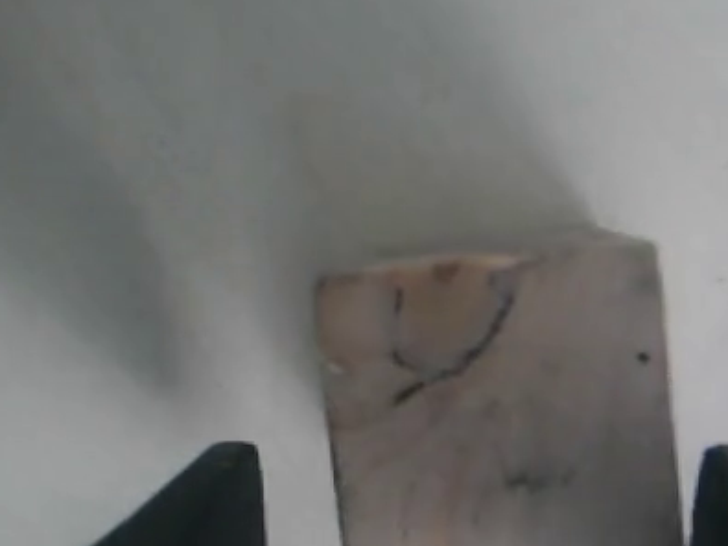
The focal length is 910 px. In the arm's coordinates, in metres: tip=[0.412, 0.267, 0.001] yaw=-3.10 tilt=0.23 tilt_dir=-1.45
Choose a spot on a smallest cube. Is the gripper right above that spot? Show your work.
Smallest cube: pixel (502, 441)
Where the gripper would land: (472, 498)
Error right in the image ≈ 0.004 m
Error up in the image ≈ 0.014 m
Image right, in the arm's axes = (cos(yaw), sin(yaw)) = (cos(-3.10), sin(-3.10)) = (-0.999, -0.042)
Image up, in the arm's axes = (-sin(yaw), cos(yaw)) = (0.042, -0.999)
Move = error right · image right + error up · image up = 0.004 · (-0.999, -0.042) + 0.014 · (0.042, -0.999) = (-0.003, -0.014) m
Goal = tip + move = (0.412, 0.267) + (-0.003, -0.014) = (0.409, 0.253) m
Length of the move = √((-0.003)² + (-0.014)²) = 0.014 m
Lined up (within 0.02 m)? 0.014 < 0.02, so yes
